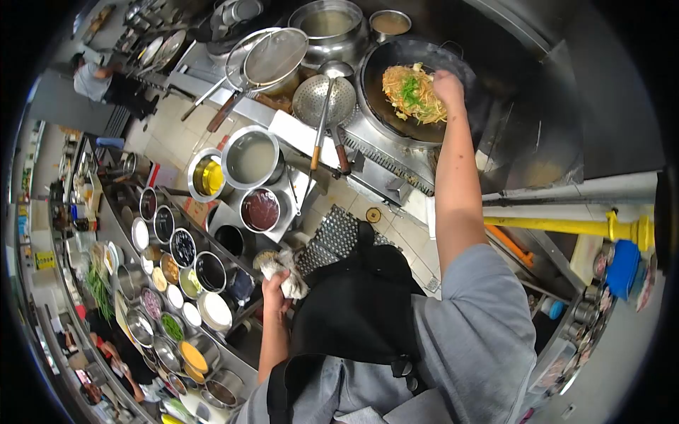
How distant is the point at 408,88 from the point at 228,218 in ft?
3.996

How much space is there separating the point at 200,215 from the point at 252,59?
1433mm

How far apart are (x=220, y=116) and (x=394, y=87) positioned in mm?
589

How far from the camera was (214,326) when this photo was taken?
0.669 metres

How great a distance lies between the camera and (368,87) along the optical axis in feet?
2.127

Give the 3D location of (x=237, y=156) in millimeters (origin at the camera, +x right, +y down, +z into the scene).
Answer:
(-474, -298, 897)

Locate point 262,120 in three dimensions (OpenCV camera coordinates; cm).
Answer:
(-29.4, -38.0, 72.9)

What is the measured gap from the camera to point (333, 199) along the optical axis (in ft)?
4.922

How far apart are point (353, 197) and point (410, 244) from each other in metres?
0.505

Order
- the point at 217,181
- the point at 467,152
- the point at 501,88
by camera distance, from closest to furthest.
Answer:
the point at 467,152 → the point at 501,88 → the point at 217,181

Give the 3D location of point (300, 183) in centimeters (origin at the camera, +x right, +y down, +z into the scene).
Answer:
(-18.6, -17.2, 100.0)

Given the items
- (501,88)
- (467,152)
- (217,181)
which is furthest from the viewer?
(217,181)

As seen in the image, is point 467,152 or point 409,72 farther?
point 409,72

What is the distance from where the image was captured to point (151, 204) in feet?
2.453

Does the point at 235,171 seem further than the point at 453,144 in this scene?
Yes

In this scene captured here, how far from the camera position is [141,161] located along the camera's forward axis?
112.7 centimetres

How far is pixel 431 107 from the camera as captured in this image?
65.1 centimetres

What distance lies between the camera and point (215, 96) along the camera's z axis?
77.7cm

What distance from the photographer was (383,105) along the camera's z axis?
2.177 ft

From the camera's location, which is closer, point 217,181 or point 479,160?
point 479,160

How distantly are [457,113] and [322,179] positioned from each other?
1.168m

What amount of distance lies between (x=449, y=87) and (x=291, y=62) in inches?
18.63

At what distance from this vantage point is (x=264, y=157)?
944mm
